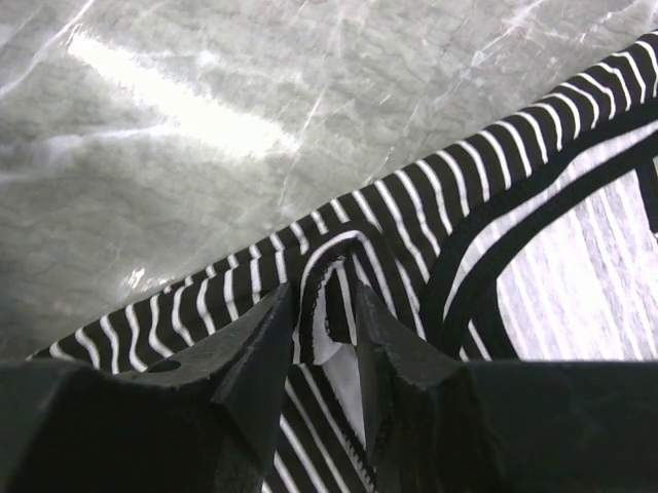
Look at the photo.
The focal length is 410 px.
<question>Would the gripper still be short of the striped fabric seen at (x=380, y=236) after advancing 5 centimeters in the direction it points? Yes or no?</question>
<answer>no</answer>
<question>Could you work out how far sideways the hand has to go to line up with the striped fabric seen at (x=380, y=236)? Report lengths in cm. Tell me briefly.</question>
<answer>Around 2.3 centimeters to the right.</answer>
